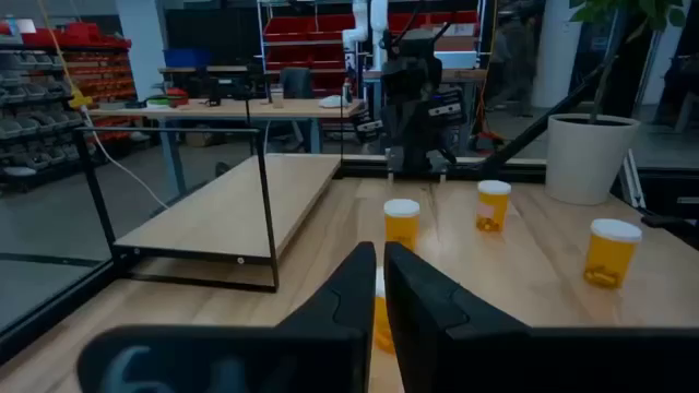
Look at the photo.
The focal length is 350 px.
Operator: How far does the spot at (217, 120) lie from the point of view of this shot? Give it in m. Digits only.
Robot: 2.35
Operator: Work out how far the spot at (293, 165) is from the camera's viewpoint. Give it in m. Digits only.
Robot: 0.69
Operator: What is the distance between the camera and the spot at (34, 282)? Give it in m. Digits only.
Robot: 1.85
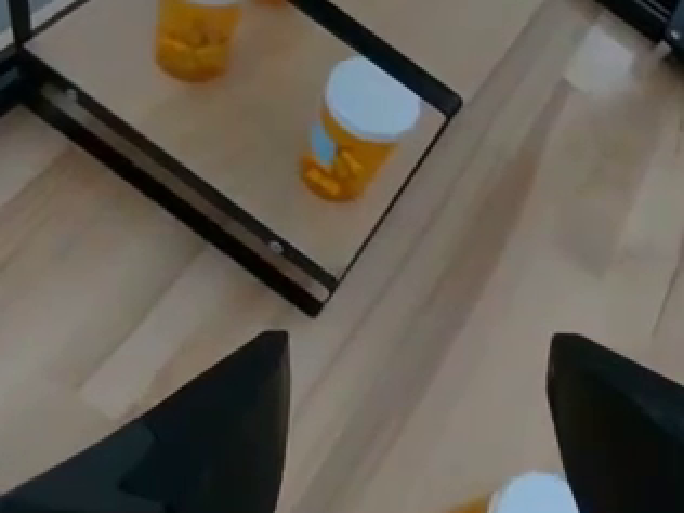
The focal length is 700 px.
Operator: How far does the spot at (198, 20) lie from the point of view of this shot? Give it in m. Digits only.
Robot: 0.34
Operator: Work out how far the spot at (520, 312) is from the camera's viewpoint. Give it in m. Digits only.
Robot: 0.43
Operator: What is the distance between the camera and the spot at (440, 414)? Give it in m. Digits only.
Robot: 0.38
